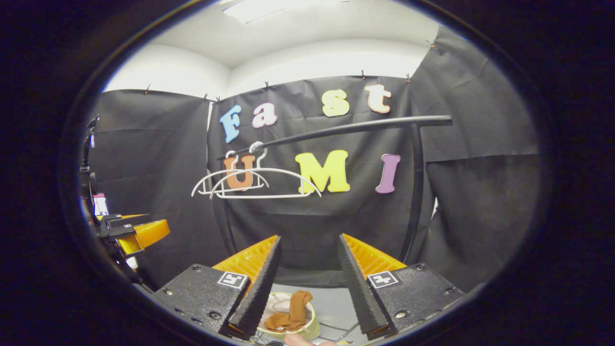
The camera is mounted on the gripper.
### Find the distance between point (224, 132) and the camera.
about 1.002 metres

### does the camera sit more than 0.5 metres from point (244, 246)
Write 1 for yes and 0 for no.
1

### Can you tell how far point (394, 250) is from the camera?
about 0.916 metres

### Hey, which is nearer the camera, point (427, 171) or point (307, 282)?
point (427, 171)

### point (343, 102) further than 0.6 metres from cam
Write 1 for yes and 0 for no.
1

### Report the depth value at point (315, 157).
about 0.957 metres

